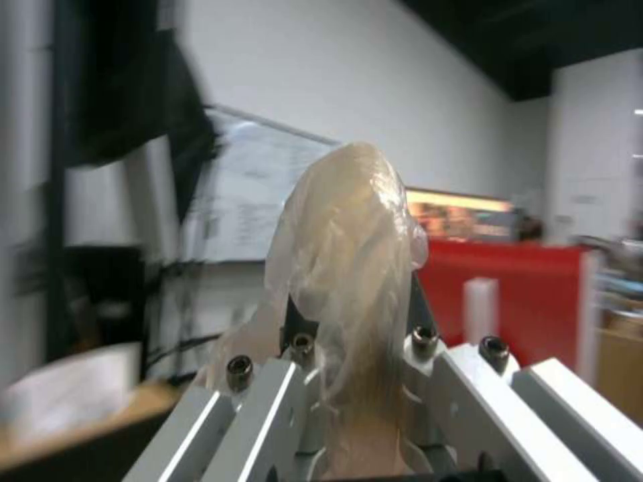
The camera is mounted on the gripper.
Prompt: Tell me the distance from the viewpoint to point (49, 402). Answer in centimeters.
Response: about 39.9 cm

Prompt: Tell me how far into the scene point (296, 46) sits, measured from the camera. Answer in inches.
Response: about 109.2 in

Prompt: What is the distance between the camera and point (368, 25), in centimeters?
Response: about 328.5 cm

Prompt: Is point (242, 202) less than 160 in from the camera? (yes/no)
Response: yes

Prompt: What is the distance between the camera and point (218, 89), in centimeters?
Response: about 237.2 cm

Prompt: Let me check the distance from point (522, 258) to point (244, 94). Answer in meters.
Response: about 2.474 m

